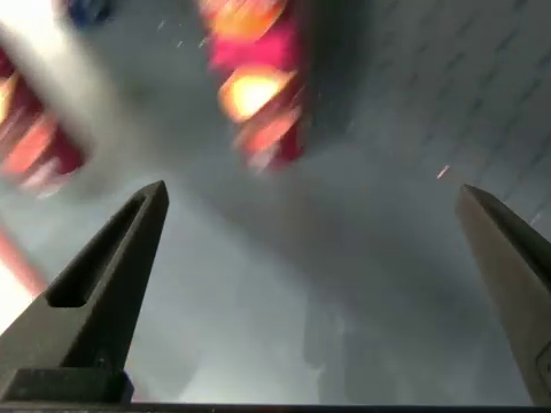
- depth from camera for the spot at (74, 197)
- 36.9 cm.
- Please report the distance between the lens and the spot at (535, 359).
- 8.2 cm.
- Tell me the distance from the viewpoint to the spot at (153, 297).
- 31.1 cm.
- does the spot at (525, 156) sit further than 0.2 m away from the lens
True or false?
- True.
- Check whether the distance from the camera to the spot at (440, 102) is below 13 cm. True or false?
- False.
